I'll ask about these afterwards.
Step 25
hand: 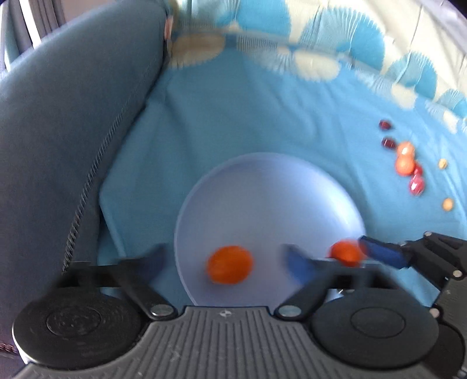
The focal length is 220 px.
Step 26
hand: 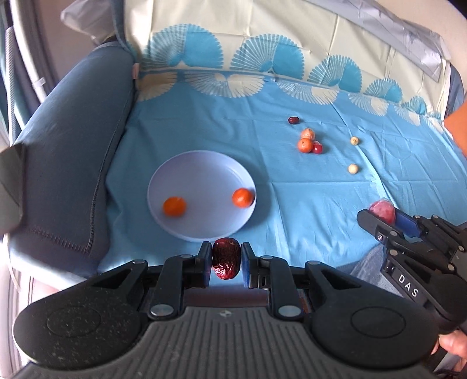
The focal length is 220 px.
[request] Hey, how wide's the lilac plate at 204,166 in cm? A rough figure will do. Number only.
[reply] 20
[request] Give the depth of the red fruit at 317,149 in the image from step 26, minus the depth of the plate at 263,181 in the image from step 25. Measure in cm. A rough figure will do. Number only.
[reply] 25
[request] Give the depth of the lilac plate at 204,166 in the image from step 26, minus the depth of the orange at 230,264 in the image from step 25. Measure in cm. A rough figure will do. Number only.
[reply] 26
